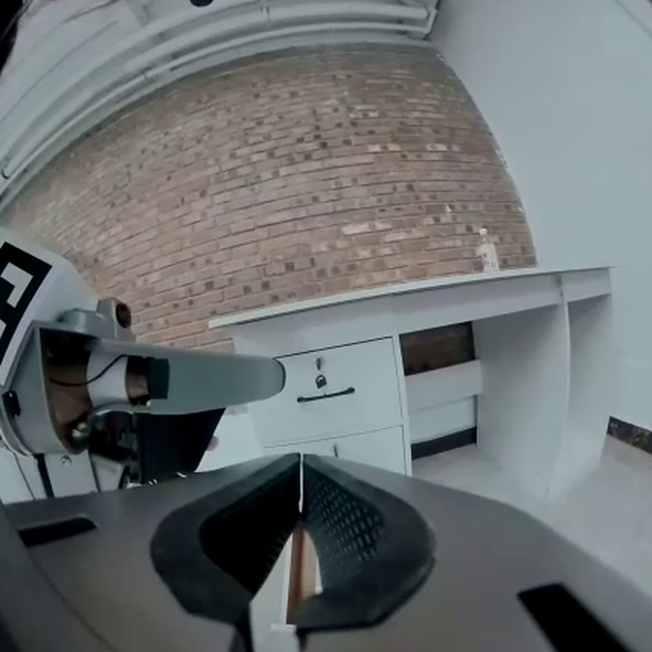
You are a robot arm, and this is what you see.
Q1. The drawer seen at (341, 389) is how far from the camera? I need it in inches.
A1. 17.8 inches

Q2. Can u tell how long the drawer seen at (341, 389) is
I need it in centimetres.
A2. 30.4 centimetres

